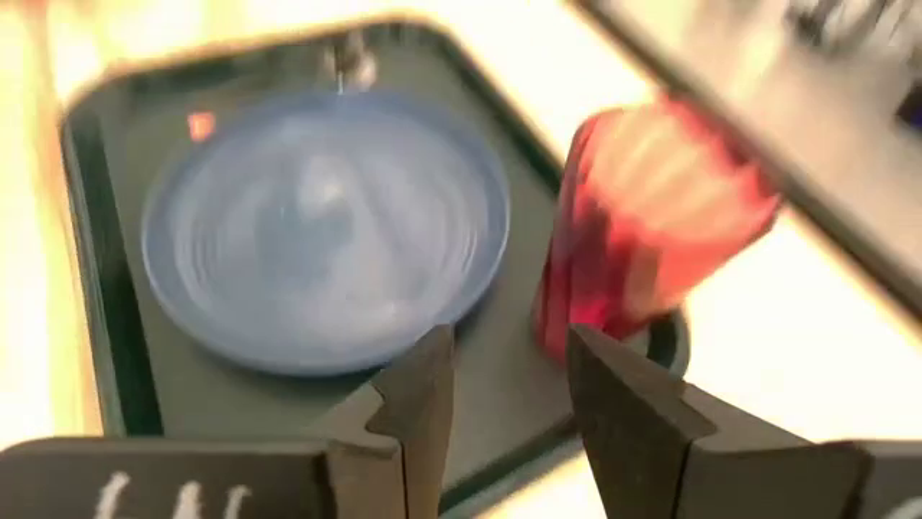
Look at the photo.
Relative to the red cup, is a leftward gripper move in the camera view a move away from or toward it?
away from

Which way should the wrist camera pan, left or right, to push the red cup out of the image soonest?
left

